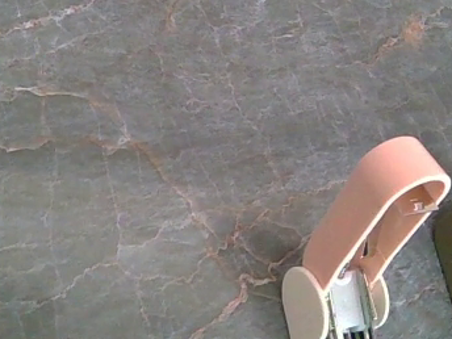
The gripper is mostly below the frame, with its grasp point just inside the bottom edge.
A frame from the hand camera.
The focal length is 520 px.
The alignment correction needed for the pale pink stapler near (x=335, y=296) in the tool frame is 0.040 m to the right and 0.048 m down.
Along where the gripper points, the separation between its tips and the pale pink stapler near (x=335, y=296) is 0.064 m.
